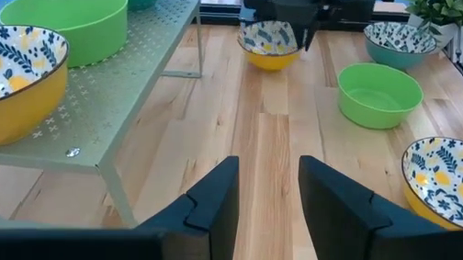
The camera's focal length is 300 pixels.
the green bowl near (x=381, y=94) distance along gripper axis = 366 mm
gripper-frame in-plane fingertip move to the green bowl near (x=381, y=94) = right by 210 mm, down by 69 mm
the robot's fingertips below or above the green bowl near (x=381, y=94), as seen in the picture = below
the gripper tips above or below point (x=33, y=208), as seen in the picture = above
